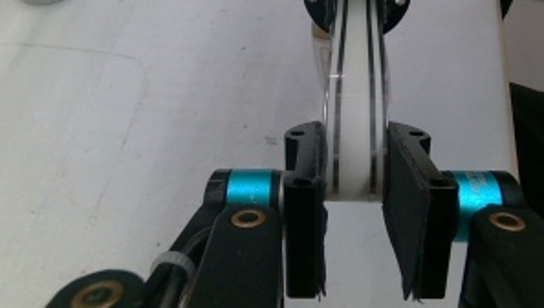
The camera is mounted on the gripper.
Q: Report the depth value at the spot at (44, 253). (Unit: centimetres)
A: Roughly 25.2 cm
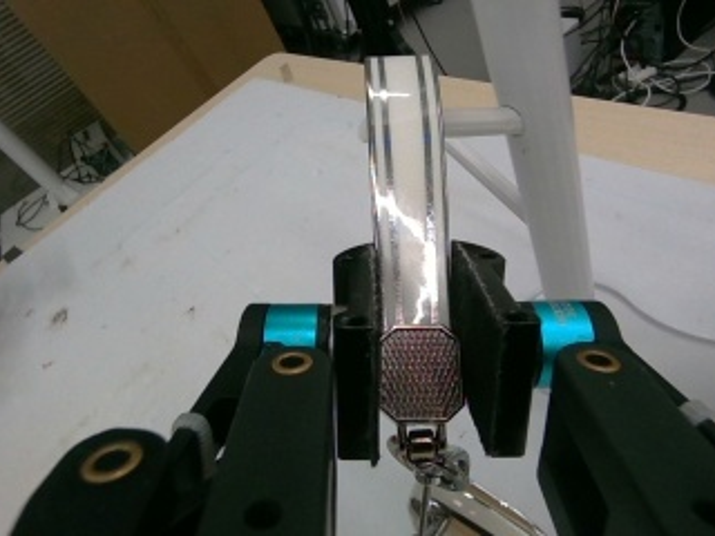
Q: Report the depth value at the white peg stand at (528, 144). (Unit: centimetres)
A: Roughly 14.2 cm
